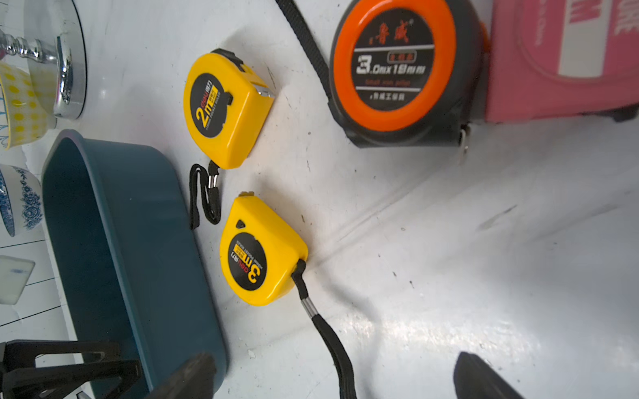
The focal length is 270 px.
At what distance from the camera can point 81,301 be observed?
294mm

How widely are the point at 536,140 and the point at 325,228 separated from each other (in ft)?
0.360

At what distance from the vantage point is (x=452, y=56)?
0.085m

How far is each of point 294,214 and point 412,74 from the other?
0.361 ft

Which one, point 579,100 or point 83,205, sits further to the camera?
point 83,205

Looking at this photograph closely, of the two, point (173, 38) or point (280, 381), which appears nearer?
point (280, 381)

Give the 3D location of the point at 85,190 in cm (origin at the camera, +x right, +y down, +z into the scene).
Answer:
(-24.0, -0.8, 29.6)

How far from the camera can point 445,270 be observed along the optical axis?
0.126 m

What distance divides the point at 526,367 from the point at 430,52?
127 mm

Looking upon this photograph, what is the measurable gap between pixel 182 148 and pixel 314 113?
14.6 cm

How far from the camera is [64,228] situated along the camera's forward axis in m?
0.296

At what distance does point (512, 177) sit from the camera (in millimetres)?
107

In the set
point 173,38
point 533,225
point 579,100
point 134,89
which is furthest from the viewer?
point 134,89

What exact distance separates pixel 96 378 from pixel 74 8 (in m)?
0.383

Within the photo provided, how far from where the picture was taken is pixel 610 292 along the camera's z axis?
0.092m

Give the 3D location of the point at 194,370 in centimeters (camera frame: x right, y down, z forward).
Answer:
(-3.8, 4.9, 8.3)

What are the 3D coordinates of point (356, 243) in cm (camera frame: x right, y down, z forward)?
(2.1, 2.4, 15.4)

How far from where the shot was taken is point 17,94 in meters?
0.397

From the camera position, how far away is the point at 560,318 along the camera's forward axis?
0.102 m

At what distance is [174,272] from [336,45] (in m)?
0.203

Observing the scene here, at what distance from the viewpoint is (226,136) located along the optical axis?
0.173 metres

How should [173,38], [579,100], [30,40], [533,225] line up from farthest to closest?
1. [30,40]
2. [173,38]
3. [533,225]
4. [579,100]

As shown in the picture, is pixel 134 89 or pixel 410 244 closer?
pixel 410 244
